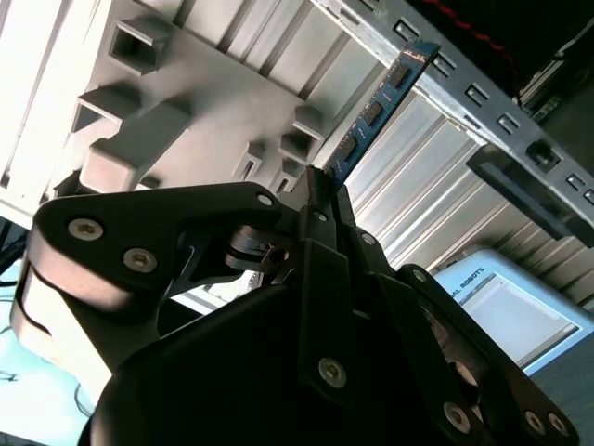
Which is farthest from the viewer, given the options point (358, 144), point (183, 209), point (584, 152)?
point (584, 152)

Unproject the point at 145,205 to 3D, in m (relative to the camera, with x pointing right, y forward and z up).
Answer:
(-0.037, 0.089, 0.003)

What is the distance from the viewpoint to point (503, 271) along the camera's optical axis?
38.7cm

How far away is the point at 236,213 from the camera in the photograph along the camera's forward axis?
0.341 feet

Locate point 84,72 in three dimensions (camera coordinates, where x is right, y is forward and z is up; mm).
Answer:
(-185, 320, 129)

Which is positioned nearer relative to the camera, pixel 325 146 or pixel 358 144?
pixel 358 144

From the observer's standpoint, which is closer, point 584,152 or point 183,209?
point 183,209

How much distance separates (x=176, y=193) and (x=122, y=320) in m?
0.038

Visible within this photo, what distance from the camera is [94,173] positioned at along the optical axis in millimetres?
211

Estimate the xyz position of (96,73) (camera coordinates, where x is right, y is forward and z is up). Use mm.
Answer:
(-173, 315, 126)

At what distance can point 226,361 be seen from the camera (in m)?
0.066

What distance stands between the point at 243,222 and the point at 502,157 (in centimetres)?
16.9

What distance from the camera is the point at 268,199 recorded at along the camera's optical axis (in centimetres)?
11.8

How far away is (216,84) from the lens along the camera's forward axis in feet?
1.047

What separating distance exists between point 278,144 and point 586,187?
0.214 metres

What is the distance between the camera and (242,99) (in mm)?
326

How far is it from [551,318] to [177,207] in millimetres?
498

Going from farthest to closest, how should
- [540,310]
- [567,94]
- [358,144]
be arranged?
[540,310]
[567,94]
[358,144]

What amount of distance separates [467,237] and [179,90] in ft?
1.091

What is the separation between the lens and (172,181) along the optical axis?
36.5cm

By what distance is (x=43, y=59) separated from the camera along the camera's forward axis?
0.313 m

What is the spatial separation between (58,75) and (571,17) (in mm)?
397

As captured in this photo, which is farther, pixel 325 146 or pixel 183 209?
pixel 325 146
